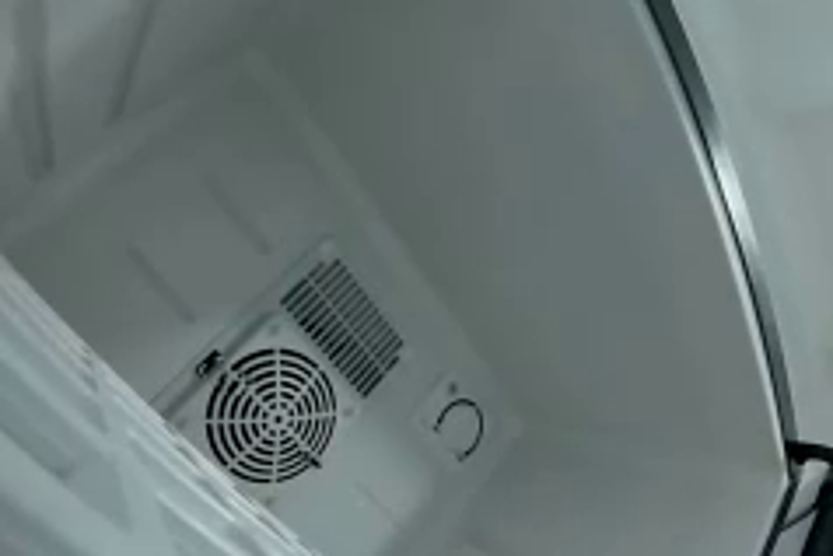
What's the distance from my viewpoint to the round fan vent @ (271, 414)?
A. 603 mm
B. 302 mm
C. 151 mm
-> B. 302 mm
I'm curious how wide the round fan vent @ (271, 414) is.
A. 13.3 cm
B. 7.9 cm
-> B. 7.9 cm
